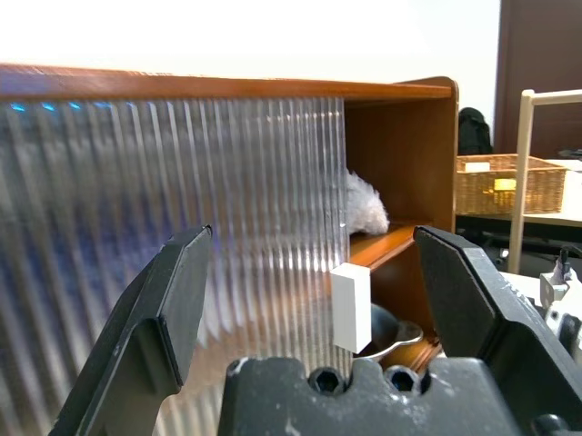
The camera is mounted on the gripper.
**What distance separates the point at x=236, y=306 from the camera?**
About 22.4 cm.

**checking depth order, the point at x=110, y=317 or the point at x=215, y=160 nearer the camera?**
I'd say the point at x=110, y=317.

**What is the depth value of the point at x=305, y=111?**
It's about 24.3 cm away.

**How far does the camera sit from the point at x=496, y=166?**
110.1 cm or so.

